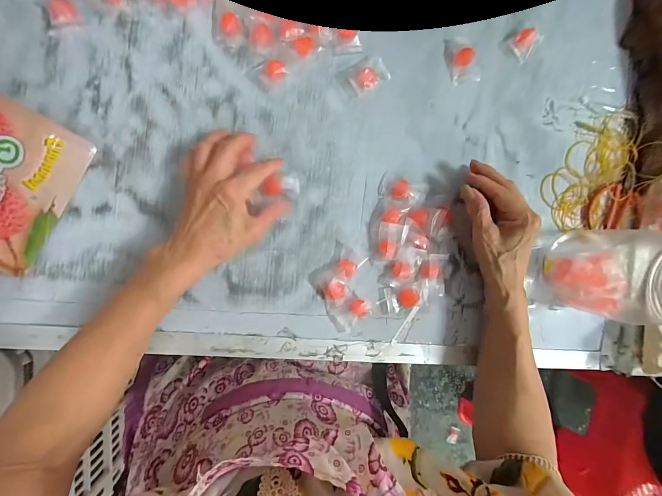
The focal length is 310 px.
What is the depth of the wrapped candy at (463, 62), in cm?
39.0
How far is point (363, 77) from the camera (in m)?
0.371
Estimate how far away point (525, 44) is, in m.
0.390
